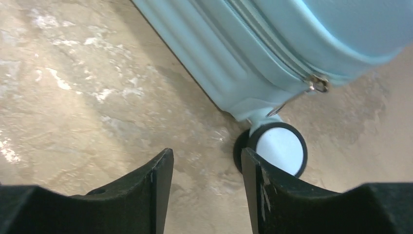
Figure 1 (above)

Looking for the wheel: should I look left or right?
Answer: right
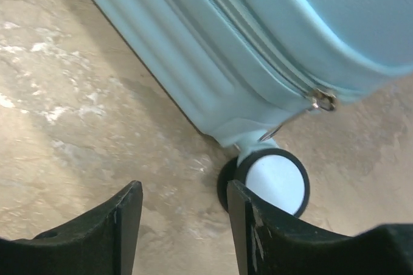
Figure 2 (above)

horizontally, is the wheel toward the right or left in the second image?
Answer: right
